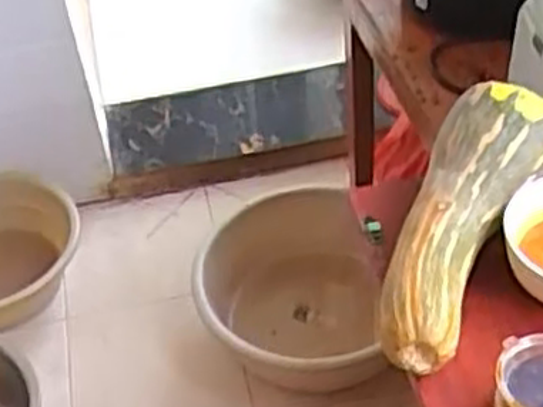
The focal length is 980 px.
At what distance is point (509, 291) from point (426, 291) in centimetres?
9.5

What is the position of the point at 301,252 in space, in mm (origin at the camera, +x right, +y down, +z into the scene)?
(51, 85, 1684)

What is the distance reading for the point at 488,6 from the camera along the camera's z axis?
118.4 centimetres

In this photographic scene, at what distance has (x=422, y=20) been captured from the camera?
1256mm

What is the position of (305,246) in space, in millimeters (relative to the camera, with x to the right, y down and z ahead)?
(58, 75, 1676)

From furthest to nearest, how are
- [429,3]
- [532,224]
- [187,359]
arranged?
[187,359]
[429,3]
[532,224]

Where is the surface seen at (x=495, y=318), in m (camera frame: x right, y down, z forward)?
(0.181, 0.093, 0.791)

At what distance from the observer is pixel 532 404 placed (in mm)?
684

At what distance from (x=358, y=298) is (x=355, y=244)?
0.091 meters

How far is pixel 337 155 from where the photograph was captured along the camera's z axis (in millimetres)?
1898

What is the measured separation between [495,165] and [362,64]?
841 millimetres

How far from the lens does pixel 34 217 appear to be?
168.4 centimetres

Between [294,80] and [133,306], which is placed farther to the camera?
[294,80]

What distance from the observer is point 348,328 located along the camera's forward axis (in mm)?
1634

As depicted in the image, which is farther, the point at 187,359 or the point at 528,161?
the point at 187,359

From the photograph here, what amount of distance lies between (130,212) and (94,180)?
0.330 ft

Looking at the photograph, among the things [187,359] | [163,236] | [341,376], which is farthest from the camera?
[163,236]

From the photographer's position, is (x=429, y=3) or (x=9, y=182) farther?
(x=9, y=182)

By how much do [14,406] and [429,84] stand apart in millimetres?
857

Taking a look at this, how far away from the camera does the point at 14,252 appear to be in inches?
67.31

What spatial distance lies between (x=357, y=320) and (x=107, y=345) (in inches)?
17.63

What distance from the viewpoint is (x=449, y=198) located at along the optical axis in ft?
2.607

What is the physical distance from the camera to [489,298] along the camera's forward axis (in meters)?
0.794
